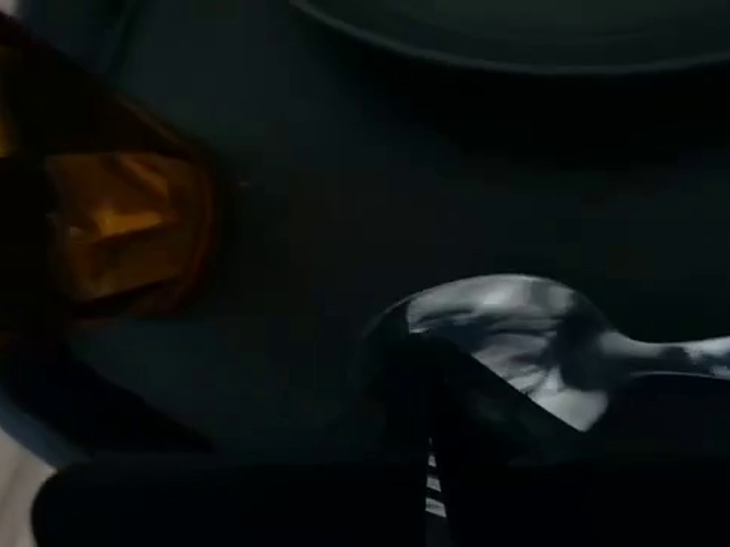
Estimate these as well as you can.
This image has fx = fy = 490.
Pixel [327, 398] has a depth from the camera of 13.4 cm.
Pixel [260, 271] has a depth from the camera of 14.4 cm.
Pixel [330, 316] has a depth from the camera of 13.6 cm.
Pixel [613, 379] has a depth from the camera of 11.2 cm.
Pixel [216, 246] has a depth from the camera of 14.7 cm.
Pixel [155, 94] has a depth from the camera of 15.9 cm.
